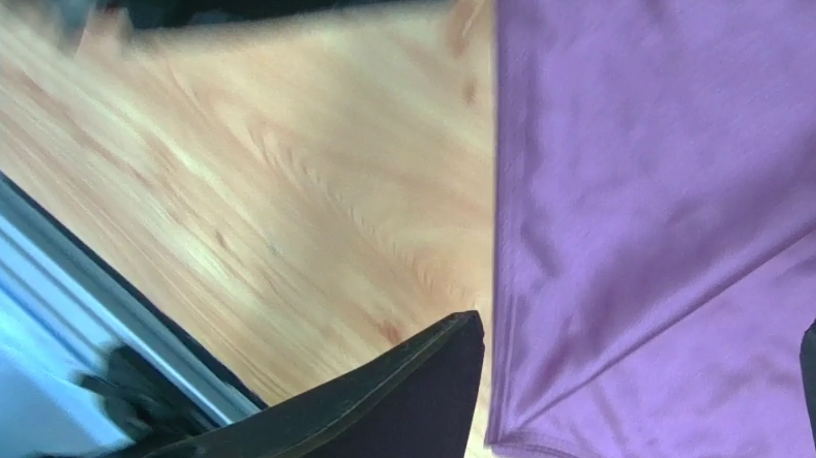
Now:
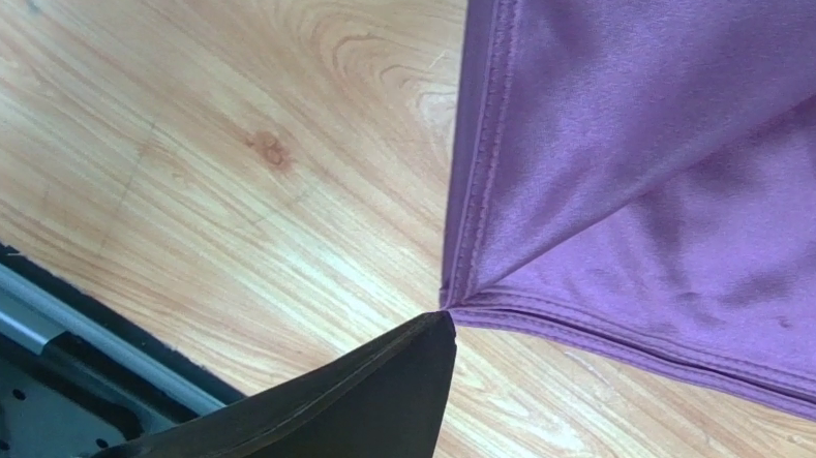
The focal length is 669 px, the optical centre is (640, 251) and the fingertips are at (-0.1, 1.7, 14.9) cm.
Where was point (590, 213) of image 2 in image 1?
[579, 379]
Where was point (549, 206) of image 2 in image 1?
[549, 374]
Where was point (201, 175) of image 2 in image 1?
[355, 350]
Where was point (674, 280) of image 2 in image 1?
[643, 431]
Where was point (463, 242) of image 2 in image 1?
[497, 398]
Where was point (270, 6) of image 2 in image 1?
[390, 249]
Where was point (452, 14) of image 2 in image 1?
[487, 250]
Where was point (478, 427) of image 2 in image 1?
out of view
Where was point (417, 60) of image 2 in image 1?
[471, 278]
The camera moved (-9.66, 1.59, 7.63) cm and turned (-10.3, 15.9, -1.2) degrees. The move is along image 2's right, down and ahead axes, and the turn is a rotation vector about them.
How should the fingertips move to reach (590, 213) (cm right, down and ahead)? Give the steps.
In image 1: (579, 379)
Lens distortion: small
Corrected for the turn = (579, 379) rotated by (10.3, -15.9, 1.2) degrees = (383, 257)
Parallax in x = 383 - 590 = -207 px
Pixels from centre = 383 - 640 = -257 px
Depth = (focal length · move right - pixels from centre · move ahead) / parallax = (669 · (-9.66) - (-257) · 7.63) / (-207) = (-6462.54 - (-1960.91)) / (-207) = -4501.63 / (-207) = 21.7 cm
Right of the camera = (x - centre x) · depth / focal length = (590 - 640) · 21.7 / 669 = -1.6 cm
Down from the camera = (y - centre y) · depth / focal length = (213 - 251) · 21.7 / 669 = -1.2 cm
Offset = (right, down, depth) - fingertips = (-1.6, -1.2, 21.7) - (-0.1, 1.7, 14.9) = (-1.5, -2.9, 6.8) cm
Is that point where the fingertips would close? no
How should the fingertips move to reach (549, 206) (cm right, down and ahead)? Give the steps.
In image 1: (549, 374)
Lens distortion: small
Corrected for the turn = (549, 374) rotated by (10.3, -15.9, 1.2) degrees = (349, 252)
Parallax in x = 349 - 549 = -200 px
Pixels from centre = 349 - 640 = -291 px
Depth = (focal length · move right - pixels from centre · move ahead) / parallax = (669 · (-9.66) - (-291) · 7.63) / (-200) = (-6462.54 - (-2220.33)) / (-200) = -4242.21 / (-200) = 21.2 cm
Right of the camera = (x - centre x) · depth / focal length = (549 - 640) · 21.2 / 669 = -2.9 cm
Down from the camera = (y - centre y) · depth / focal length = (206 - 251) · 21.2 / 669 = -1.4 cm
Offset = (right, down, depth) - fingertips = (-2.9, -1.4, 21.2) - (-0.1, 1.7, 14.9) = (-2.8, -3.1, 6.3) cm
Is that point where the fingertips would close? no
